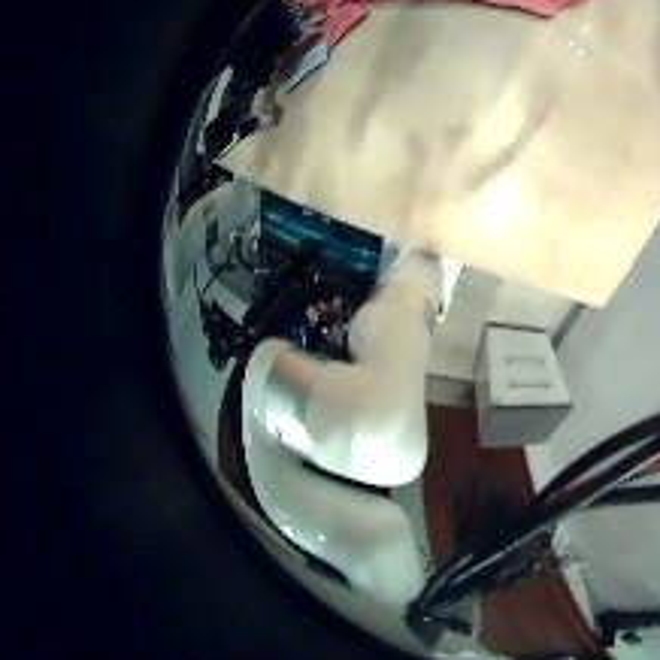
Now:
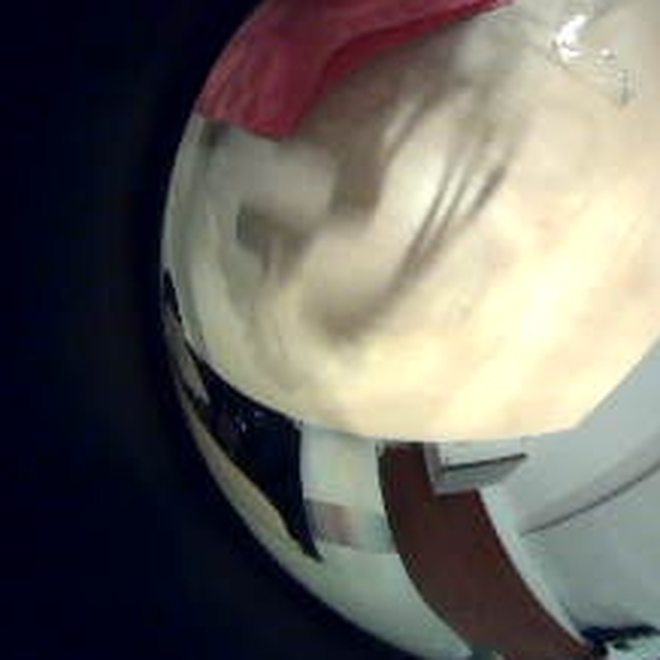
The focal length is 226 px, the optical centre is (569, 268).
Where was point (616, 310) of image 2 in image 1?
[612, 169]
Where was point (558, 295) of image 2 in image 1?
[571, 146]
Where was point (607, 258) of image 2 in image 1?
[597, 129]
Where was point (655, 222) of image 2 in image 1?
[624, 111]
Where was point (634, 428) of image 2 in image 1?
out of view
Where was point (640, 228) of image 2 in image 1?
[614, 113]
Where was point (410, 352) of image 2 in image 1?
[494, 171]
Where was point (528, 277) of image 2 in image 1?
[554, 132]
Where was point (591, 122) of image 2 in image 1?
[574, 64]
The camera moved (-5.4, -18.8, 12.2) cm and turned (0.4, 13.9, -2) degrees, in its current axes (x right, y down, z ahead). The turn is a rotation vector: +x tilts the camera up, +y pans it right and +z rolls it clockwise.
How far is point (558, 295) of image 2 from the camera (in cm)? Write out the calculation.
Same point in image 1: (571, 146)
Lens distortion: too large to triangulate
Estimated depth ≈ 16.6 cm
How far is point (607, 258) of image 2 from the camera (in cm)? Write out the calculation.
Same point in image 1: (597, 129)
Lens distortion: too large to triangulate
Estimated depth ≈ 17.1 cm
